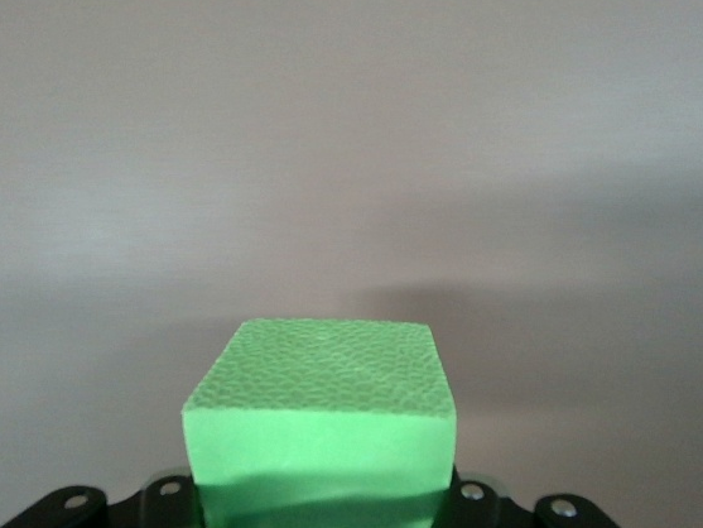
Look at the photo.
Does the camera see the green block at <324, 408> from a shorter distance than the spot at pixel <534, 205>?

Yes

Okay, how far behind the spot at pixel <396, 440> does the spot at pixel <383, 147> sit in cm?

14.2 centimeters

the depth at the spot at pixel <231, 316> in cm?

25.5 centimeters

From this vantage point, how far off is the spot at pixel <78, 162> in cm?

25.1 centimeters

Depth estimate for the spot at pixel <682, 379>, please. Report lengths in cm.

25.2 centimeters

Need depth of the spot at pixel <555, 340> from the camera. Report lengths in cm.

25.2 centimeters

